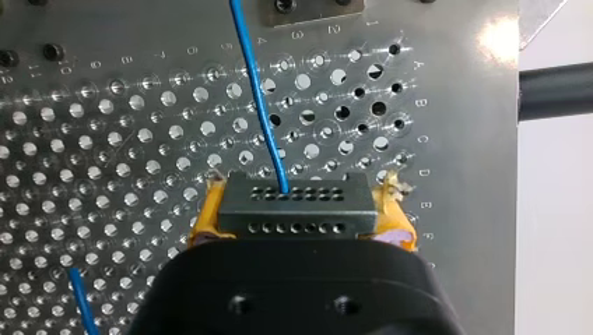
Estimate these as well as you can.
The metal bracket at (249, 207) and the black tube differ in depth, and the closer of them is the metal bracket.
